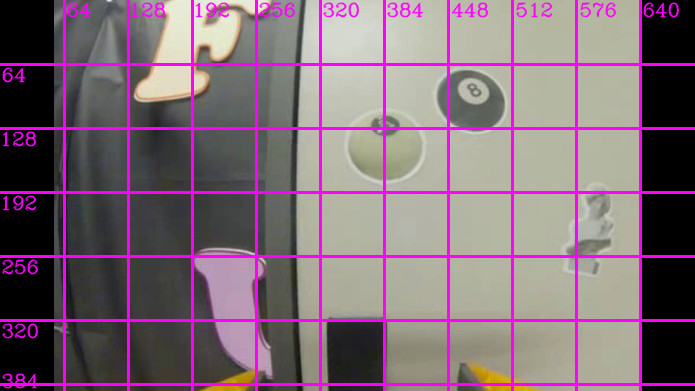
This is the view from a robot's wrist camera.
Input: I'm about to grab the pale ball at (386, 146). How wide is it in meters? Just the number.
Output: 0.042
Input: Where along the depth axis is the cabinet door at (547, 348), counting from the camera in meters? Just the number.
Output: 0.203
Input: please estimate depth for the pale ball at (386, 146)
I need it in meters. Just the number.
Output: 0.209
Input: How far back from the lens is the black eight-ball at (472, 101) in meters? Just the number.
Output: 0.212
